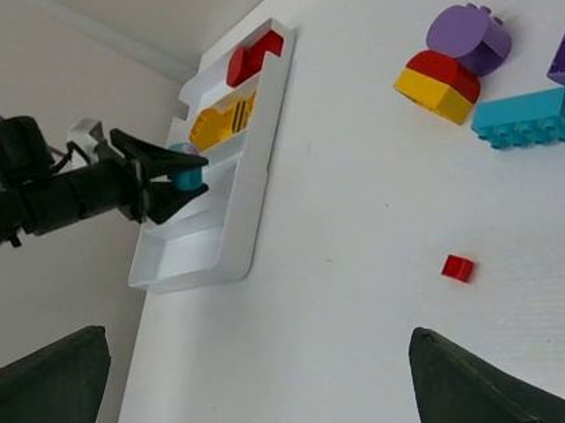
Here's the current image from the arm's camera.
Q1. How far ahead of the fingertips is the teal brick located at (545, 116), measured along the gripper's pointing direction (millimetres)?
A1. Close to 201 millimetres.

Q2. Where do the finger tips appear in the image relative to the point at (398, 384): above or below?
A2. In the image, the finger tips are above the point at (398, 384).

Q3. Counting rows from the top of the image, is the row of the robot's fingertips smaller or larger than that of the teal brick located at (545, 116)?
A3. The row number is larger for the robot's fingertips.

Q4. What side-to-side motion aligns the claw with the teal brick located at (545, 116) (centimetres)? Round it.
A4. Best guess: 17 centimetres right.

